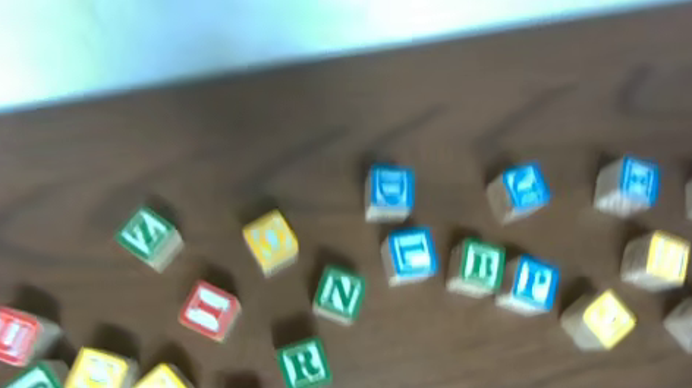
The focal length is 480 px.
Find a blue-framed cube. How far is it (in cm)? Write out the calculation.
Position in the image: (411, 256)
Opposite edges: (404, 229), (415, 282)
Size in pixels = sqrt((415 - 404)^2 + (282 - 229)^2) = 54 px
Actual size: about 3.8 cm
Depth = focal length * actual size / size in pixels = 480 * 3.8 / 54 = 33.8 cm
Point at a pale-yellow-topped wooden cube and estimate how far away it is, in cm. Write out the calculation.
Position in the image: (101, 377)
Opposite edges: (72, 369), (131, 386)
Size in pixels = sqrt((131 - 72)^2 + (386 - 369)^2) = 61 px
Actual size: about 3.7 cm
Depth = focal length * actual size / size in pixels = 480 * 3.7 / 61 = 29.1 cm
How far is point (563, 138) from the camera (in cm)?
40.0
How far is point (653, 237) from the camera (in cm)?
35.2
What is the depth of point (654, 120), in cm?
41.2
